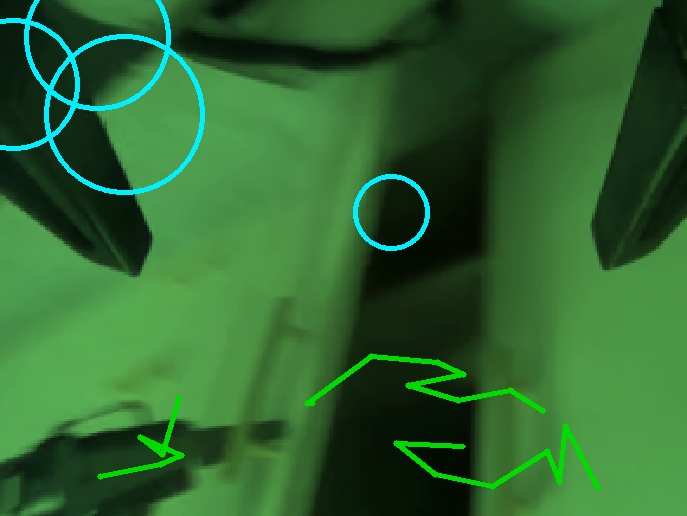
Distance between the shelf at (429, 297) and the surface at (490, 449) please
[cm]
about 21.7 centimetres
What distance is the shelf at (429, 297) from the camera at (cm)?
about 63.8 centimetres
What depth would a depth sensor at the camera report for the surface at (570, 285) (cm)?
about 49.5 centimetres
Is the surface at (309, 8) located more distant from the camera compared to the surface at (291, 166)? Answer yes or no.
no
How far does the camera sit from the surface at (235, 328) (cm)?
about 88.8 centimetres
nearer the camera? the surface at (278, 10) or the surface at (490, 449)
the surface at (490, 449)
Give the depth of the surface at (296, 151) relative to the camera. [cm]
about 102.7 centimetres
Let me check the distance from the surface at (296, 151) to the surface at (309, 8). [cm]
about 37.0 centimetres
